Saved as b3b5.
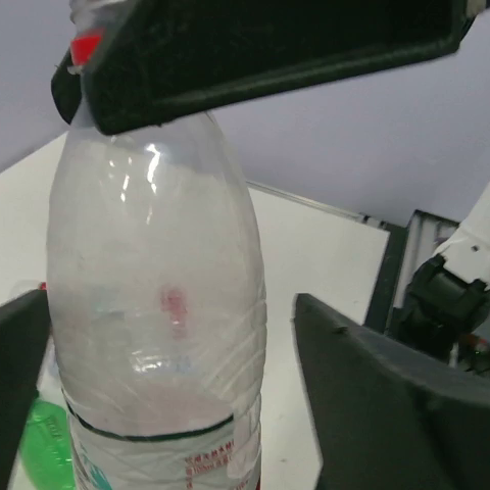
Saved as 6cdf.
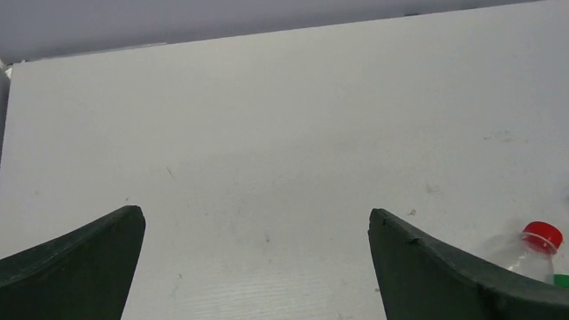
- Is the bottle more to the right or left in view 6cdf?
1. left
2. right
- 2
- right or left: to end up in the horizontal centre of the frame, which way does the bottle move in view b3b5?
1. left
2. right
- 2
